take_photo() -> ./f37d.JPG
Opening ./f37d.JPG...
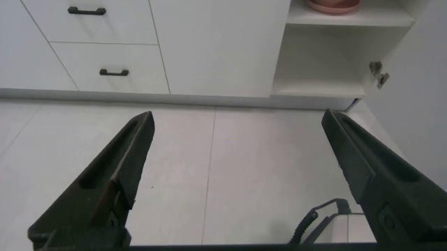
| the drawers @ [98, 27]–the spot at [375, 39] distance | 0.941 meters. |
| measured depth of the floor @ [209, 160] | 0.833 meters. |
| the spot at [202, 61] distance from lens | 0.769 meters. |
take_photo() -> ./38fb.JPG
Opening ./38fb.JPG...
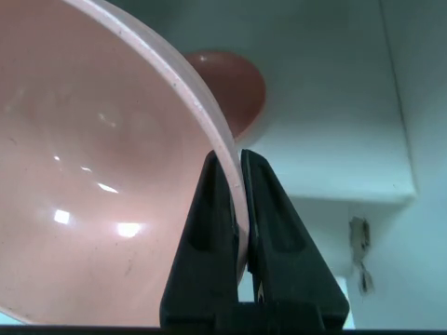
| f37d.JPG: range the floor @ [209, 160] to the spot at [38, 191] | 0.572 meters. |
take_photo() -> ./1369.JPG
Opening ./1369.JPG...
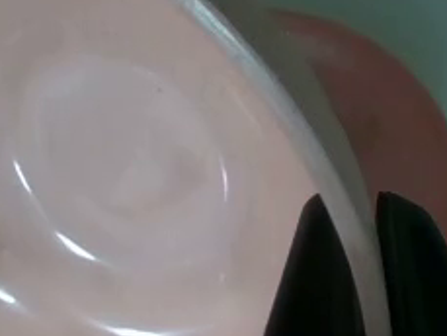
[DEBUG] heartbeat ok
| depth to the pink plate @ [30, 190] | 0.179 meters. |
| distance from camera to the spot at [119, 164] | 0.166 meters. |
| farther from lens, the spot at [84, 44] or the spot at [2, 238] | The spot at [2, 238]. |
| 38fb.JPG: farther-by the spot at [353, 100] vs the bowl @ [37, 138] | 0.210 meters. |
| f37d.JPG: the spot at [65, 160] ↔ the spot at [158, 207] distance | 0.401 meters. |
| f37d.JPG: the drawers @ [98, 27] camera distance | 0.687 meters. |
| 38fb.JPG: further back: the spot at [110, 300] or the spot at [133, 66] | The spot at [110, 300]. |
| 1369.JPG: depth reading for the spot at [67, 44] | 0.155 meters. |
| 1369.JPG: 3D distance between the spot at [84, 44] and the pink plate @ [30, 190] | 0.047 meters. |
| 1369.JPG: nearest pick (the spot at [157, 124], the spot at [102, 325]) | The spot at [157, 124]. |
